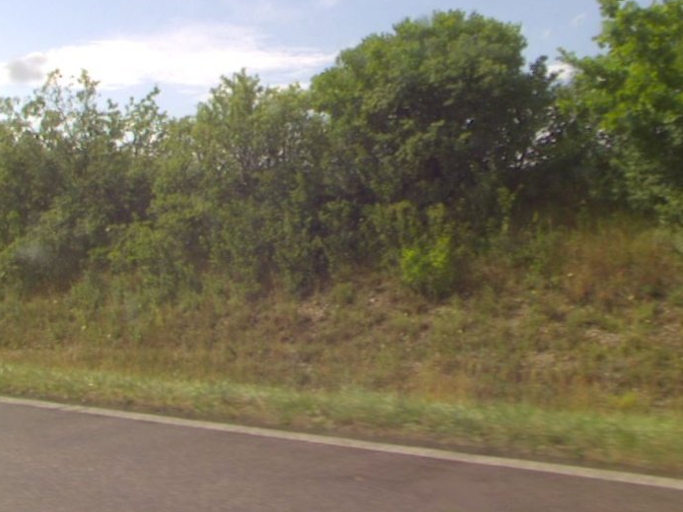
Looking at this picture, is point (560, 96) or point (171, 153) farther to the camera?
point (171, 153)

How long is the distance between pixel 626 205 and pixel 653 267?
6.98ft

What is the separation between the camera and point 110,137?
81.7 feet

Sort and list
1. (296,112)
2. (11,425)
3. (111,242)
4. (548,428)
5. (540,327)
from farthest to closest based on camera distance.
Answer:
(111,242) > (296,112) > (540,327) > (11,425) > (548,428)

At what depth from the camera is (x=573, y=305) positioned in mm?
15382

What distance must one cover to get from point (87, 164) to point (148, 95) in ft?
9.64

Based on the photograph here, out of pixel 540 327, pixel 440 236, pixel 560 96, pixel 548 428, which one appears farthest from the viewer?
pixel 560 96

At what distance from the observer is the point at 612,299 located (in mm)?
15067

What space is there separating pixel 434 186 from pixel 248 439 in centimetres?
1020

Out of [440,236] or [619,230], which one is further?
[440,236]

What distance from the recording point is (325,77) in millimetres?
19884

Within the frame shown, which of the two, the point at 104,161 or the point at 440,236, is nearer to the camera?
the point at 440,236

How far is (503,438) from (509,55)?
38.1 ft

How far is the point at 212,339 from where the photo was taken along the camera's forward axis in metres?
17.8

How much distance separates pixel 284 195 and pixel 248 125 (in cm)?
242

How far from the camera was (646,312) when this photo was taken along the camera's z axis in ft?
47.6

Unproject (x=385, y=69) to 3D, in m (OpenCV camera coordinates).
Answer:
(0.82, -3.46, 18.81)

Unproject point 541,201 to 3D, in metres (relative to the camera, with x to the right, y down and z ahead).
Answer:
(3.64, -0.97, 18.22)

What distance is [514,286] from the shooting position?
1630cm

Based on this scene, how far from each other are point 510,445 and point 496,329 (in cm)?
703

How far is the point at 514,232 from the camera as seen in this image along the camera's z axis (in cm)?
1708

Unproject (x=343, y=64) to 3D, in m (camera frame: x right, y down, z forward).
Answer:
(0.01, -3.71, 19.57)

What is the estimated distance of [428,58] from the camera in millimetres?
18801
